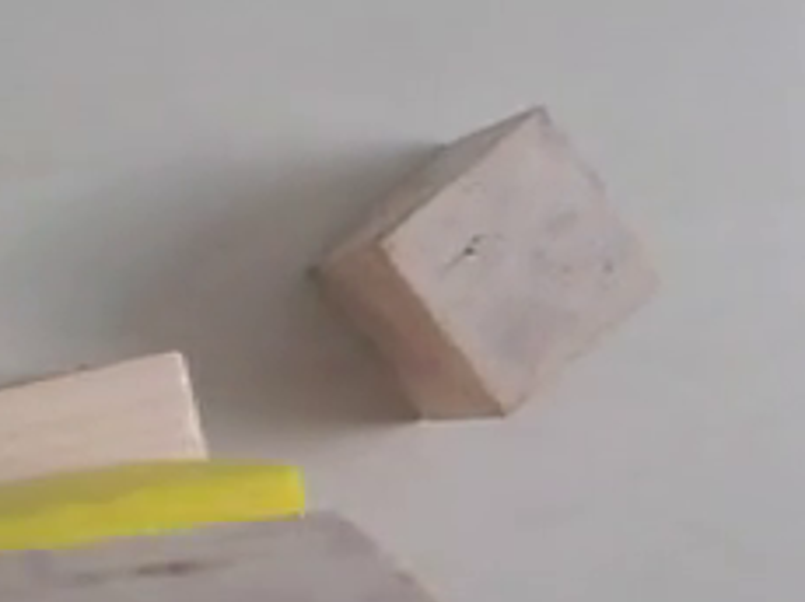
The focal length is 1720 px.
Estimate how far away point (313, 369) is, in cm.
33.3
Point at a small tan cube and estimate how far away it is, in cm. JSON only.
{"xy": [495, 264], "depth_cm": 29.9}
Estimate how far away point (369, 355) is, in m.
0.34
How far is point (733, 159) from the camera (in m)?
0.35
